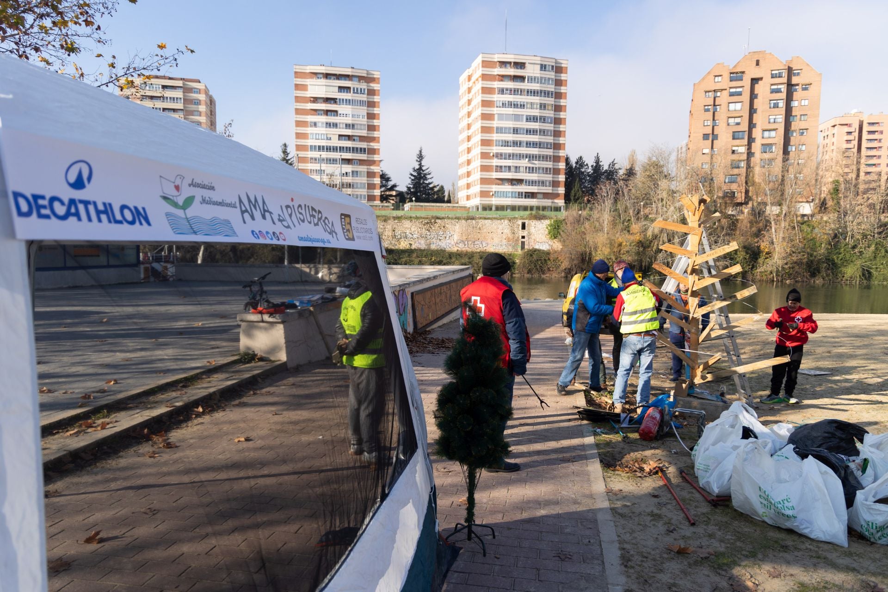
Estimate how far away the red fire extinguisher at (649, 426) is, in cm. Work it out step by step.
Endpoints: (658, 408), (645, 440)
Real size ~ 41.0 cm
Apparent size = sqrt((658 - 645)**2 + (440 - 408)**2) = 35 px
Focal length ~ 580 px
Depth = focal length * real size / apparent size = 580 * 41.0 / 35 = 679.4 cm
